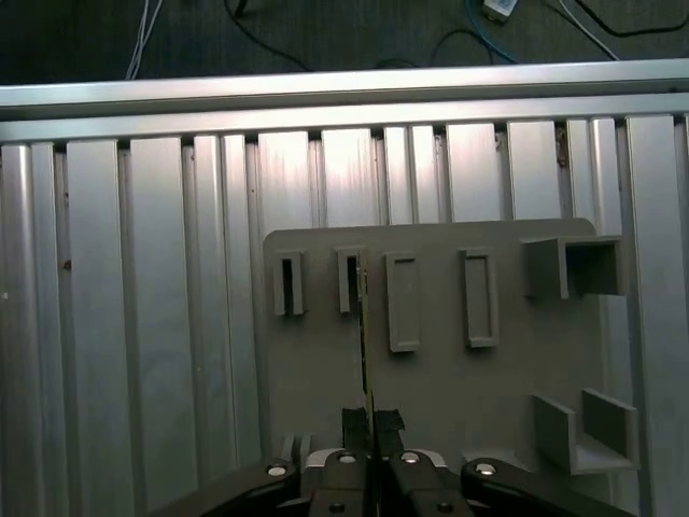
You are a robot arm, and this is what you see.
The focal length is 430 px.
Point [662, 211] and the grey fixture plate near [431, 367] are 184 millimetres apart.
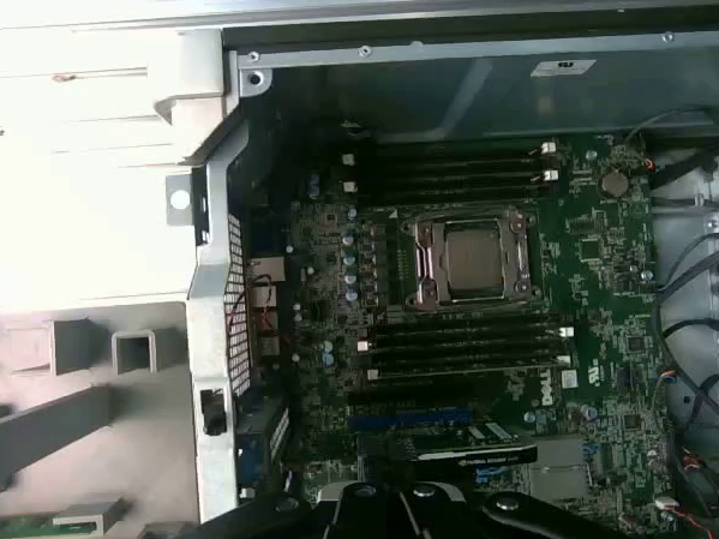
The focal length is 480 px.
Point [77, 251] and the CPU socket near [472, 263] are 306 millimetres apart.
